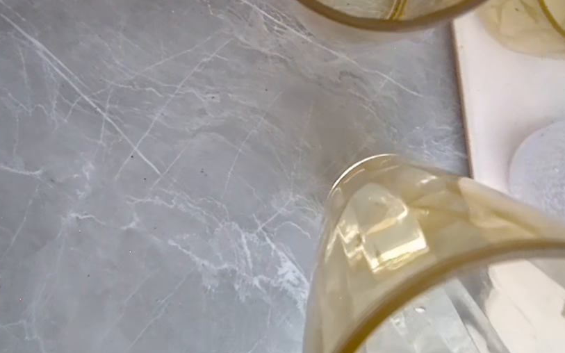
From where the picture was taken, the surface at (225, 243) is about 26.8 cm away.
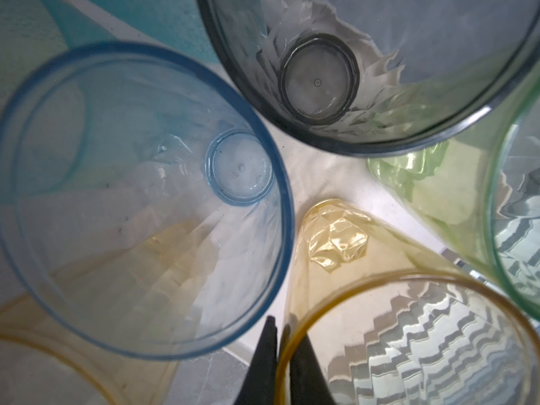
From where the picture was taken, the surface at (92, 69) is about 5.8 cm away.
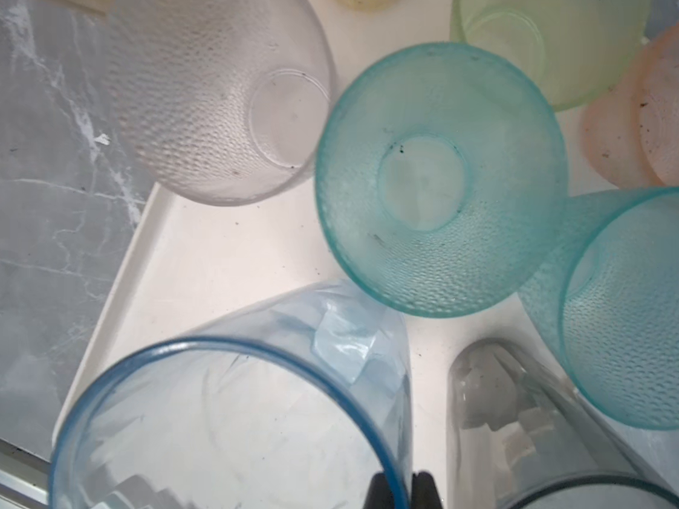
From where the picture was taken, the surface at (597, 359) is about 12.4 cm away.
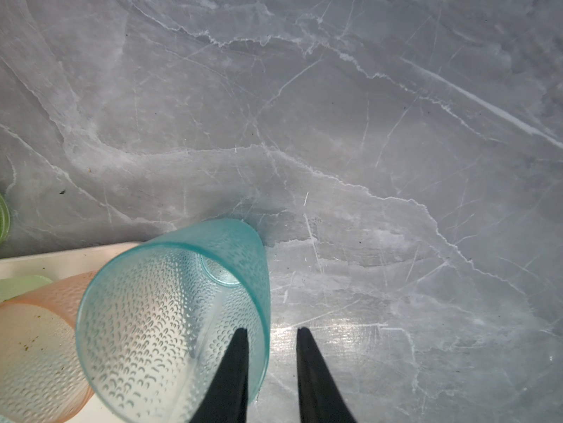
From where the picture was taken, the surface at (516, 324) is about 21.6 cm away.
